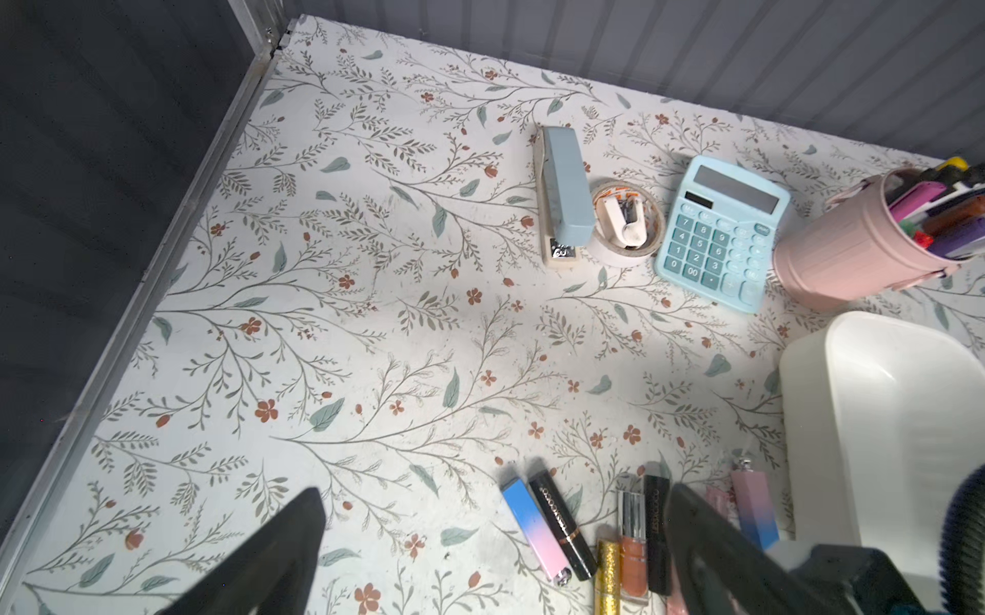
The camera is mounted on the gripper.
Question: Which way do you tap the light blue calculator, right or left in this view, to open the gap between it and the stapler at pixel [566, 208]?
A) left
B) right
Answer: B

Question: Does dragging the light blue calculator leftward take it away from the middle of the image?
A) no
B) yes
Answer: A

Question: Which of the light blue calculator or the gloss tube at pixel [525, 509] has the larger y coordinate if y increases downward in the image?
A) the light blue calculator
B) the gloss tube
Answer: B

